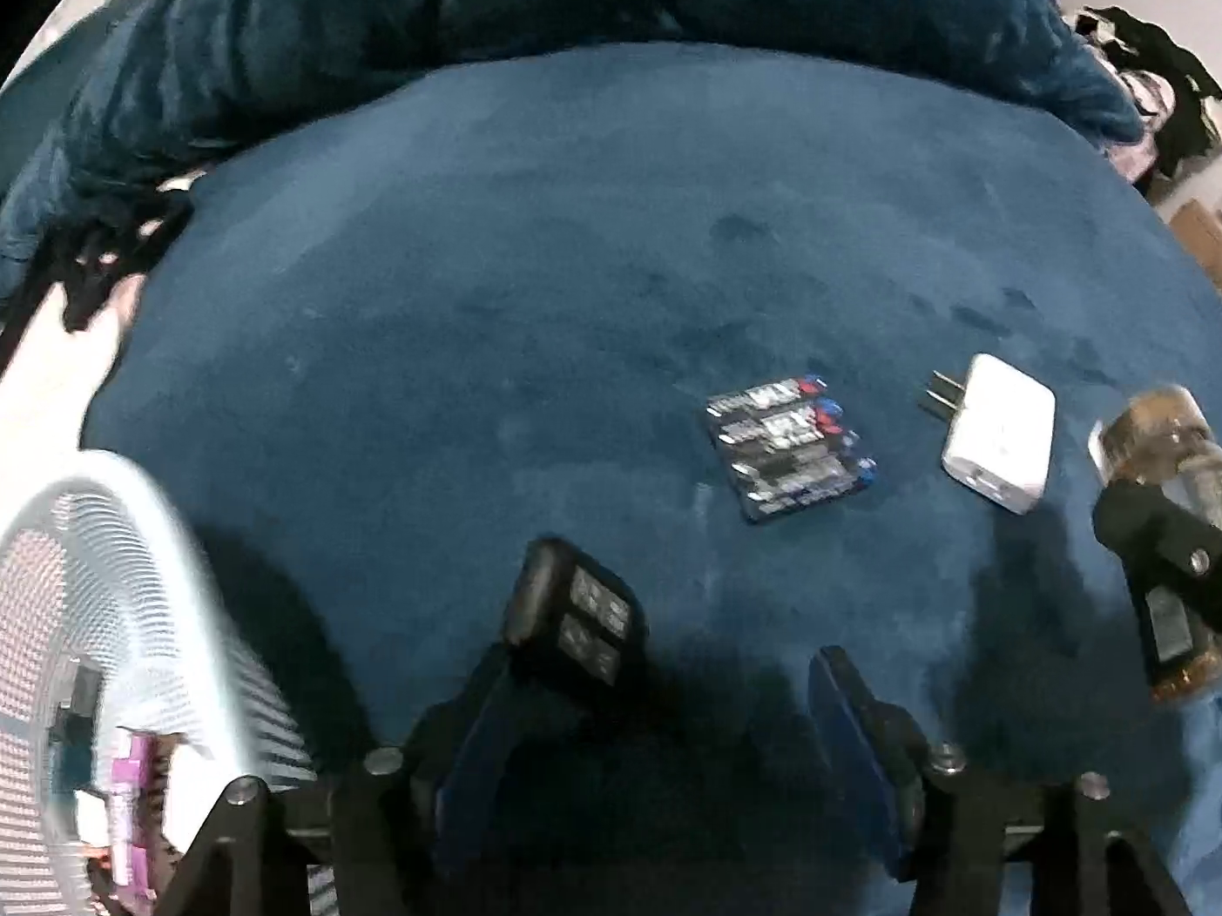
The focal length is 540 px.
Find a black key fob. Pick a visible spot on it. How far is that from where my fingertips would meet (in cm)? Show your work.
Where the fingertips would meet: at (674, 660), depth ≈ 13.1 cm
Black key fob: at (577, 628), depth ≈ 11.5 cm
Forward = object depth − fingertip depth = 11.5 − 13.1 = -1.6 cm
Right of the fingertips ≈ -2.1 cm
Down from the fingertips ≈ -1.1 cm
Total distance = √(forward² + right² + down²) = √((-1.6)² + (-2.1)² + (-1.1)²) = 2.9 cm
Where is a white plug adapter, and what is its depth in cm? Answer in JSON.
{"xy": [997, 451], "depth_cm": 17.7}
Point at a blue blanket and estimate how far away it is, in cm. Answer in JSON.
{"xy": [446, 325], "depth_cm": 20.7}
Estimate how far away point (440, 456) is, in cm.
18.0
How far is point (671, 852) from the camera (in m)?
0.13
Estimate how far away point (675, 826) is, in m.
0.14
